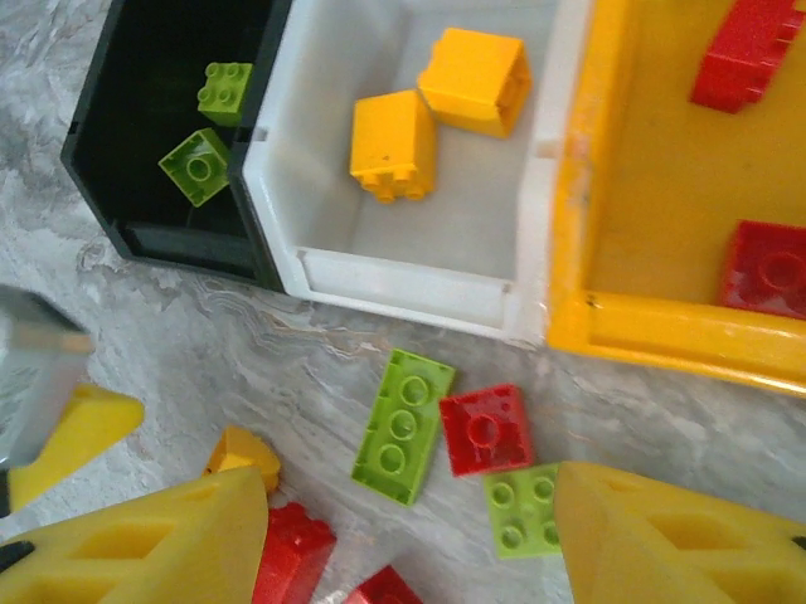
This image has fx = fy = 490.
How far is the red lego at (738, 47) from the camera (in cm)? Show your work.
True size ~ 2.4 cm
Opposite edges: (717, 36), (776, 68)
Apparent size = sqrt((776 - 717)**2 + (68 - 36)**2) = 67 px
Depth = focal length * true size / apparent size = 490 * 2.4 / 67 = 17.6 cm
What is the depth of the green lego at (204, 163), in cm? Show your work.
True size ~ 3.6 cm
Opposite edges: (178, 186), (224, 147)
Apparent size = sqrt((224 - 178)**2 + (186 - 147)**2) = 60 px
Depth = focal length * true size / apparent size = 490 * 3.6 / 60 = 29.4 cm
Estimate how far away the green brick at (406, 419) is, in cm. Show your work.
True size ~ 6.4 cm
Opposite edges: (382, 494), (426, 359)
Apparent size = sqrt((426 - 382)**2 + (494 - 359)**2) = 142 px
Depth = focal length * true size / apparent size = 490 * 6.4 / 142 = 22.1 cm
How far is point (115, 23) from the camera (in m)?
0.249
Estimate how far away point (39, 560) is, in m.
0.060
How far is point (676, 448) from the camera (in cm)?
18.9
